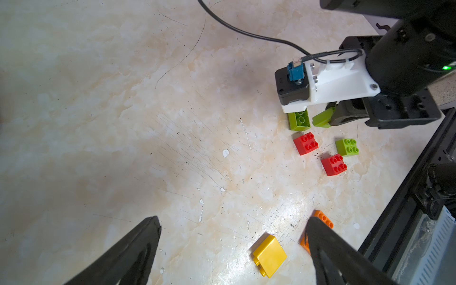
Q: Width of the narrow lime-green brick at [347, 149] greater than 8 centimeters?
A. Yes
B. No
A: B
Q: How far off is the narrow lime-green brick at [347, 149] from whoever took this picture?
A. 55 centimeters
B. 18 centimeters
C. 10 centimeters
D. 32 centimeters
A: D
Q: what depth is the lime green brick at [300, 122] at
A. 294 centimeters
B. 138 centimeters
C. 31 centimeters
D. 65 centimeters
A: C
